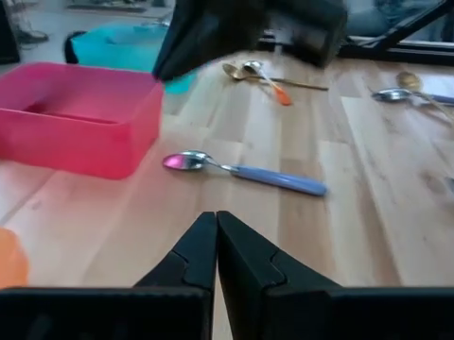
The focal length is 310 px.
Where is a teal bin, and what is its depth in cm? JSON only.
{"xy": [122, 51], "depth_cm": 44.9}
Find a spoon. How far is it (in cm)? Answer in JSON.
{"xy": [189, 160], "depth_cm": 31.9}
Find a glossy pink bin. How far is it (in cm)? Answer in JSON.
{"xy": [31, 127], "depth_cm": 28.1}
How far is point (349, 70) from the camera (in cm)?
56.2
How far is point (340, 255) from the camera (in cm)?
23.7
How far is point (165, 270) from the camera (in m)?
0.064
